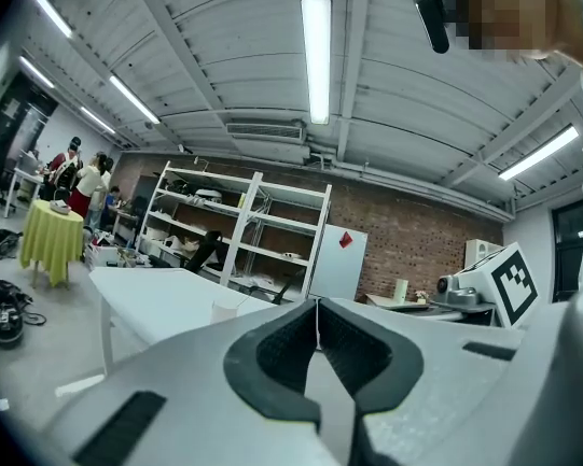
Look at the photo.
(1) Straight-line distance, the spot at (455, 236) to the cup at (225, 311)?
Solution: The distance of the spot at (455, 236) from the cup at (225, 311) is about 3.40 m.
(2) Less than 2.9 m between the lens and the spot at (309, 126)?
Solution: yes
(3) Is it the cup at (225, 311) or the spot at (402, 76) that's farther from the camera?
Solution: Between the cup at (225, 311) and the spot at (402, 76), the one lying at greater depth is the spot at (402, 76).
(4) Please report the distance between the lens and the spot at (416, 173).
Solution: Seen from the camera, the spot at (416, 173) lies at a depth of 2.22 m.
(5) which is deeper the spot at (455, 236) or the spot at (205, 282)
Solution: Of the spot at (455, 236) and the spot at (205, 282), the more remote from the camera is the spot at (455, 236).
